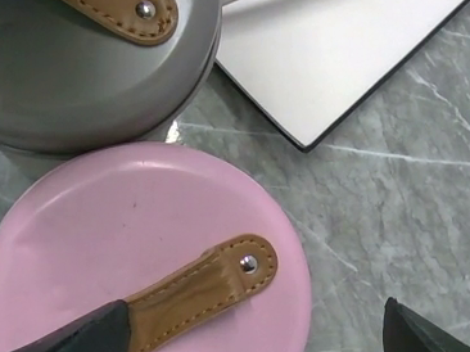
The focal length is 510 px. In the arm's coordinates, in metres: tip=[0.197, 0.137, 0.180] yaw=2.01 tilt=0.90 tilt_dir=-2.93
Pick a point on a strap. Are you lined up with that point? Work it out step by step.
Strap: at (198, 296)
Going straight down, the gripper lands at: (242, 307)
Offset right in the image ~ -0.015 m
Offset up in the image ~ 0.005 m
Image right, in the arm's axes = (cos(yaw), sin(yaw)) = (cos(2.01), sin(2.01)) = (-0.425, 0.905)
Image up, in the arm's axes = (-sin(yaw), cos(yaw)) = (-0.905, -0.425)
Move = offset right * image right + offset up * image up = -0.015 * (-0.425, 0.905) + 0.005 * (-0.905, -0.425) = (0.002, -0.016) m
New position = tip + move = (0.197, 0.137) + (0.002, -0.016) = (0.199, 0.121) m
Length of the move = sqrt(0.002**2 + (-0.016)**2) = 0.016 m
Lined up (within 0.02 m)? 0.016 < 0.02, so yes
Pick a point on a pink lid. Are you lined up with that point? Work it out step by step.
Pink lid: at (105, 242)
Going straight down, the gripper lands at: (242, 307)
Offset right in the image ~ -0.042 m
Offset up in the image ~ 0.021 m
Image right, in the arm's axes = (cos(yaw), sin(yaw)) = (cos(2.01), sin(2.01)) = (-0.425, 0.905)
Image up, in the arm's axes = (-sin(yaw), cos(yaw)) = (-0.905, -0.425)
Move = offset right * image right + offset up * image up = -0.042 * (-0.425, 0.905) + 0.021 * (-0.905, -0.425) = (-0.001, -0.047) m
New position = tip + move = (0.197, 0.137) + (-0.001, -0.047) = (0.196, 0.090) m
Length of the move = sqrt((-0.001)**2 + (-0.047)**2) = 0.047 m
Lined up (within 0.02 m)? 0.047 >= 0.02, so no
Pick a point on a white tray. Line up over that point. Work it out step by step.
White tray: at (349, 22)
Going straight down, the gripper lands at: (242, 307)
Offset right in the image ~ 0.108 m
Offset up in the image ~ 0.173 m
Image right, in the arm's axes = (cos(yaw), sin(yaw)) = (cos(2.01), sin(2.01)) = (-0.425, 0.905)
Image up, in the arm's axes = (-sin(yaw), cos(yaw)) = (-0.905, -0.425)
Move = offset right * image right + offset up * image up = 0.108 * (-0.425, 0.905) + 0.173 * (-0.905, -0.425) = (-0.202, 0.024) m
New position = tip + move = (0.197, 0.137) + (-0.202, 0.024) = (-0.005, 0.161) m
Length of the move = sqrt((-0.202)**2 + 0.024**2) = 0.203 m
Lined up before the move (within 0.02 m)? 0.203 >= 0.02, so no
